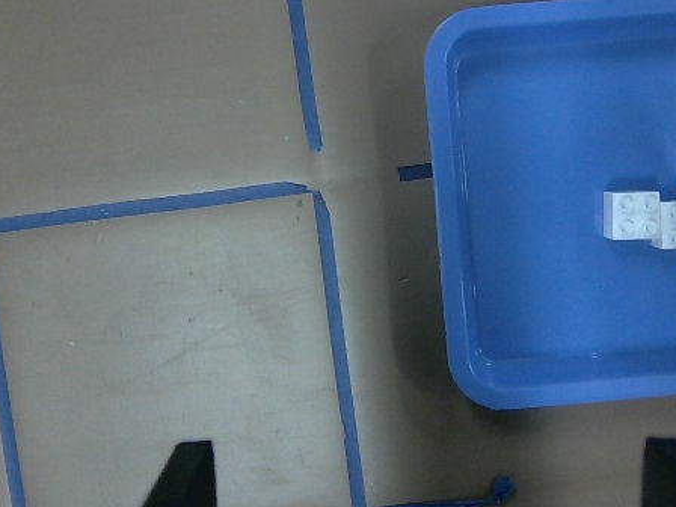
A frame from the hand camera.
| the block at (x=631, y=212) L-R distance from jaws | 156 millimetres to the right. |
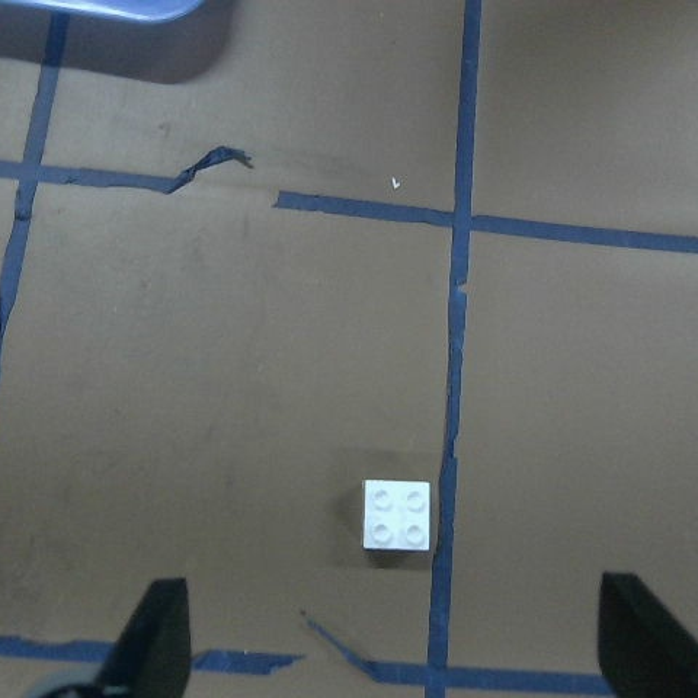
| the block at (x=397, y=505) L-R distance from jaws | 15 millimetres to the right. |
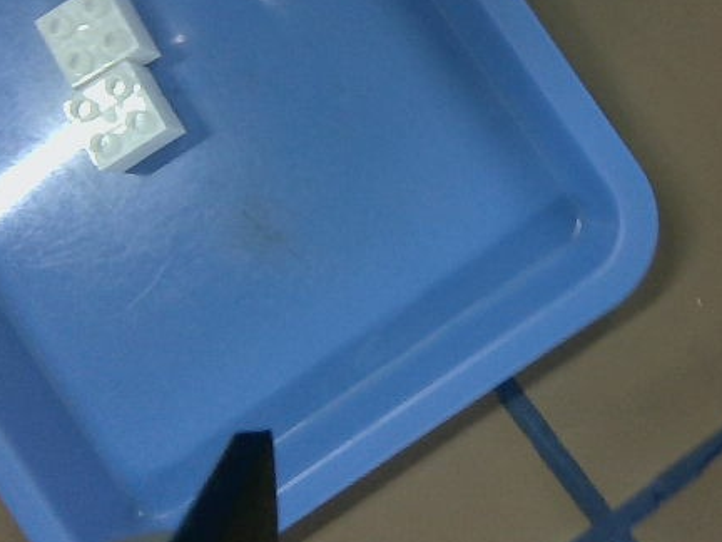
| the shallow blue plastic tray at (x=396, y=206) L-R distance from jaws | 34 millimetres to the left. |
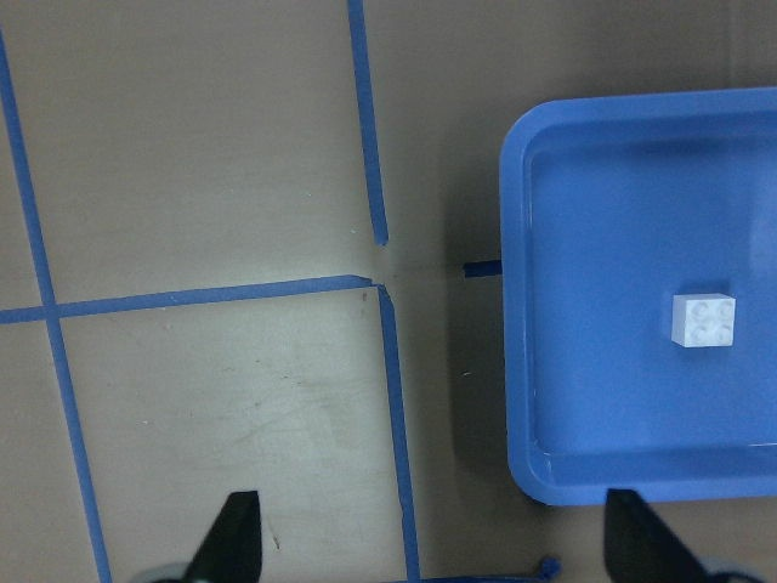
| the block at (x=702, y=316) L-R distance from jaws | 190 millimetres to the right. |
